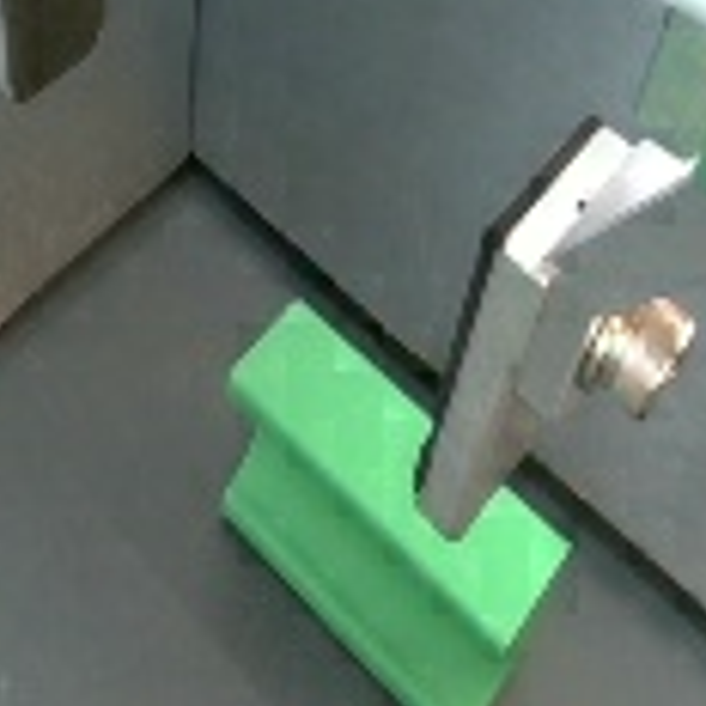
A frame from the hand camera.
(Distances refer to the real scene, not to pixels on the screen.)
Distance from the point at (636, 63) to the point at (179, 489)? approximately 0.19 m
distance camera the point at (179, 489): approximately 0.34 m
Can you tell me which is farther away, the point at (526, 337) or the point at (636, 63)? the point at (636, 63)
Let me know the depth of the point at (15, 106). approximately 0.36 m
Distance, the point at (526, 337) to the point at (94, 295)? approximately 0.28 m
